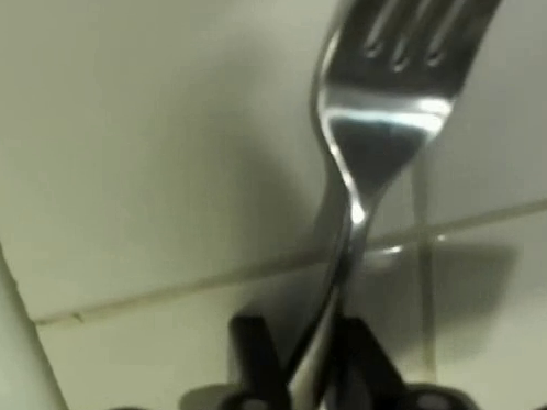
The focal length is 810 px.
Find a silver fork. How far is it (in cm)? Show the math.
Pixel: (401, 46)
Endpoints: (313, 92), (424, 145)
Size in the image = sqrt((424 - 313)^2 + (145 - 92)^2) = 123 px
Actual size: about 2.2 cm
Depth = focal length * actual size / size in the image = 810 * 2.2 / 123 = 14.5 cm
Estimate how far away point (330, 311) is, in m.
0.165
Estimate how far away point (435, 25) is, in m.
0.133
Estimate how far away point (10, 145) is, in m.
0.144
